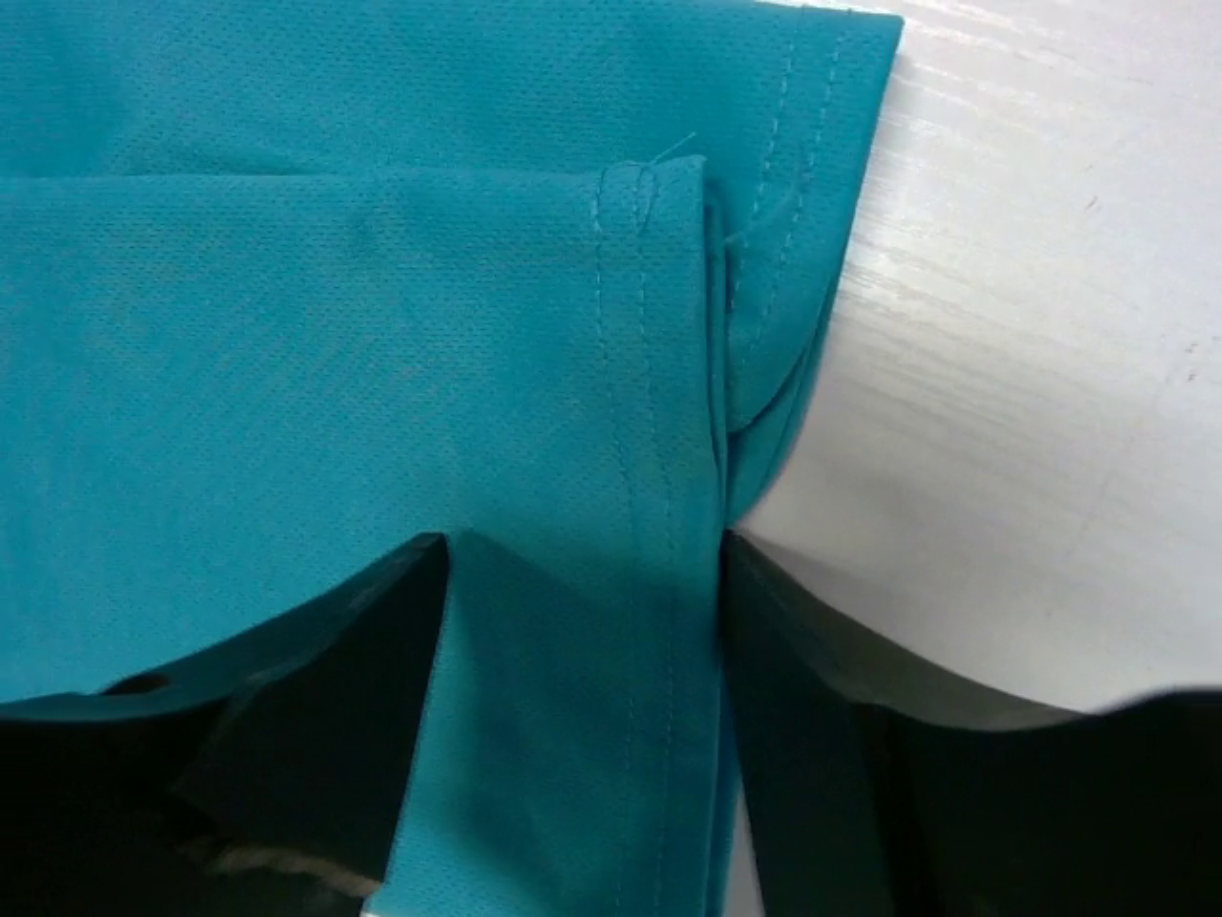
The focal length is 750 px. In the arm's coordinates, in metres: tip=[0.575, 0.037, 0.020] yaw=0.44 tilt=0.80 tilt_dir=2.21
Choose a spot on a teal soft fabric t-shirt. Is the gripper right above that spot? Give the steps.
Teal soft fabric t-shirt: at (367, 272)
Where the gripper would land: (579, 553)
Gap right in the picture ≈ -0.036 m
Gap up in the picture ≈ 0.053 m
Picture right, in the arm's axes = (cos(yaw), sin(yaw)) = (cos(0.44), sin(0.44)) = (0.905, 0.426)
Picture up, in the arm's axes = (-sin(yaw), cos(yaw)) = (-0.426, 0.905)
Move = gap right · picture right + gap up · picture up = -0.036 · (0.905, 0.426) + 0.053 · (-0.426, 0.905) = (-0.055, 0.033) m
Goal = tip + move = (0.575, 0.037) + (-0.055, 0.033) = (0.520, 0.070) m
Distance to move = √((-0.055)² + 0.033²) = 0.064 m
Lined up (within 0.02 m)? 0.064 ≥ 0.02, so no
